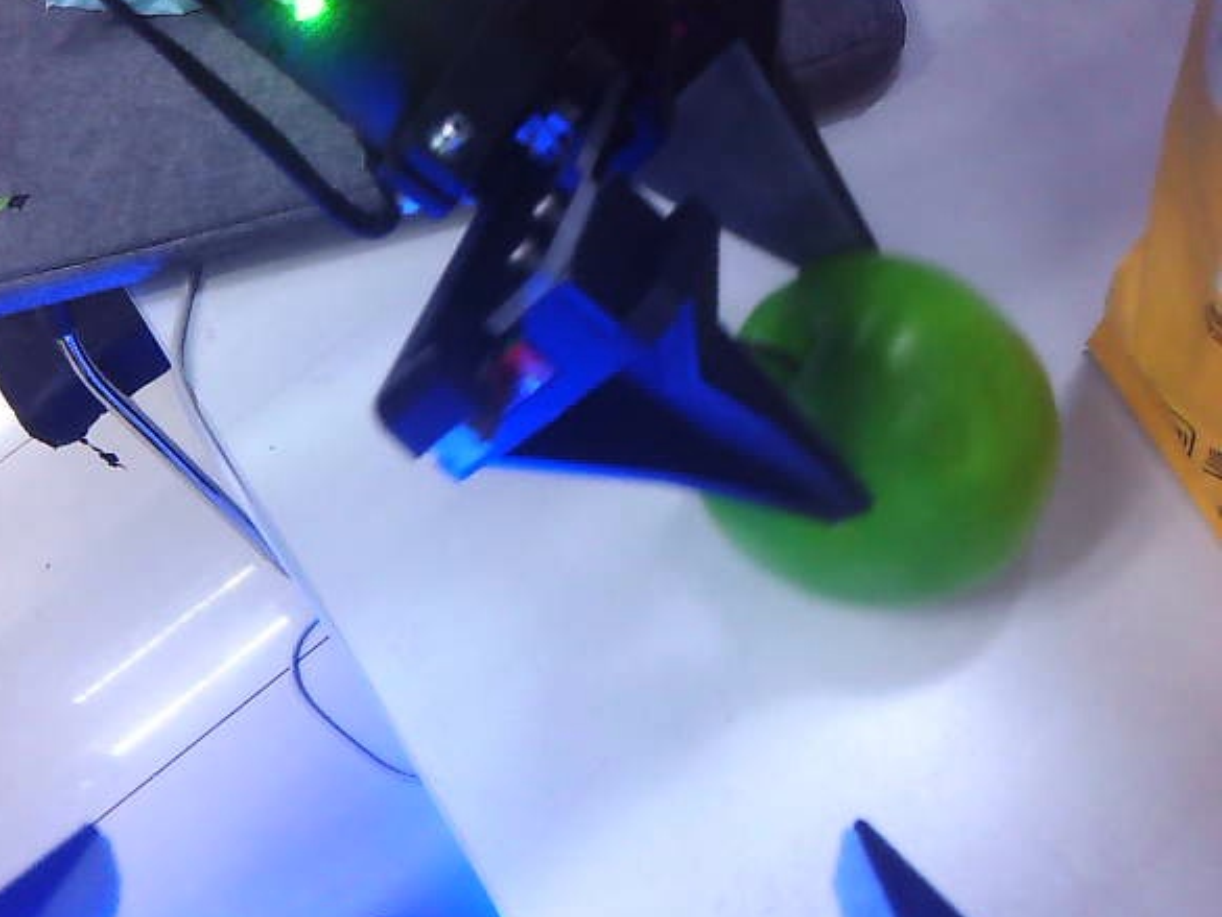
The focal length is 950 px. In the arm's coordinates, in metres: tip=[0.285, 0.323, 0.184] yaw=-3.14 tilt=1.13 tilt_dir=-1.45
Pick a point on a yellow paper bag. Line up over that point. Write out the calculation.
Yellow paper bag: pixel (1168, 368)
Spot straight below the gripper: below the picture
Offset right in the picture ≈ 0.121 m
Offset up in the picture ≈ 0.116 m
Picture right, in the arm's axes = (cos(yaw), sin(yaw)) = (cos(-3.14), sin(-3.14)) = (-1.000, -0.002)
Picture up, in the arm's axes = (-sin(yaw), cos(yaw)) = (0.002, -1.000)
Move = offset right × picture right + offset up × picture up = 0.121 × (-1.000, -0.002) + 0.116 × (0.002, -1.000) = (-0.121, -0.116) m
Goal = tip + move = (0.285, 0.323) + (-0.121, -0.116) = (0.164, 0.207) m
Distance to move = √((-0.121)² + (-0.116)²) = 0.168 m
Lined up before moving (within 0.02 m)? 0.168 ≥ 0.02, so no
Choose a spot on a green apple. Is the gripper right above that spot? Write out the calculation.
Green apple: pixel (907, 460)
Spot straight below the gripper: below the picture
Offset right in the picture ≈ 0.061 m
Offset up in the picture ≈ 0.091 m
Picture right, in the arm's axes = (cos(yaw), sin(yaw)) = (cos(-3.14), sin(-3.14)) = (-1.000, -0.002)
Picture up, in the arm's axes = (-sin(yaw), cos(yaw)) = (0.002, -1.000)
Move = offset right × picture right + offset up × picture up = 0.061 × (-1.000, -0.002) + 0.091 × (0.002, -1.000) = (-0.061, -0.091) m
Goal = tip + move = (0.285, 0.323) + (-0.061, -0.091) = (0.224, 0.232) m
Distance to move = √((-0.061)² + (-0.091)²) = 0.110 m
Lined up (within 0.02 m)? 0.110 ≥ 0.02, so no
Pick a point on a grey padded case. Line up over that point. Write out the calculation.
Grey padded case: pixel (92, 136)
Spot straight below the gripper: below the picture
Offset right in the picture ≈ -0.223 m
Offset up in the picture ≈ 0.299 m
Picture right, in the arm's axes = (cos(yaw), sin(yaw)) = (cos(-3.14), sin(-3.14)) = (-1.000, -0.002)
Picture up, in the arm's axes = (-sin(yaw), cos(yaw)) = (0.002, -1.000)
Move = offset right × picture right + offset up × picture up = -0.223 × (-1.000, -0.002) + 0.299 × (0.002, -1.000) = (0.224, -0.299) m
Goal = tip + move = (0.285, 0.323) + (0.224, -0.299) = (0.509, 0.024) m
Distance to move = √(0.224² + (-0.299)²) = 0.374 m
Lined up before moving (within 0.02 m)? 0.374 ≥ 0.02, so no
